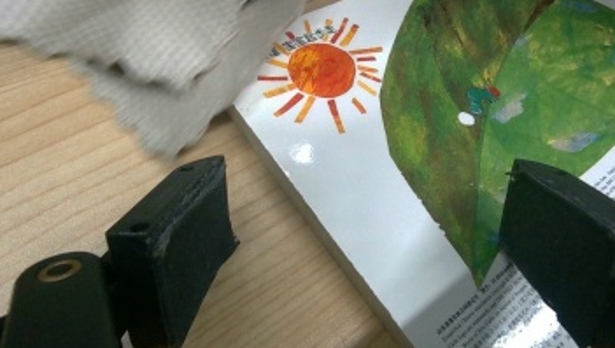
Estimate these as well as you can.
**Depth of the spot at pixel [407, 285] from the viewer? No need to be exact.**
9 centimeters.

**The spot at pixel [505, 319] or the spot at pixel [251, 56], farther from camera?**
The spot at pixel [251, 56].

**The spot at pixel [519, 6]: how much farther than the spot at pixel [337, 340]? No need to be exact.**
5 centimeters.

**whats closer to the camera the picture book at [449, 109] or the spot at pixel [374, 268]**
The spot at pixel [374, 268].

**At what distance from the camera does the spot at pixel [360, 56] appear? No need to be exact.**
12 centimeters.

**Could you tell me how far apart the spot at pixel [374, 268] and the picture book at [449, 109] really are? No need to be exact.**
6 centimeters.

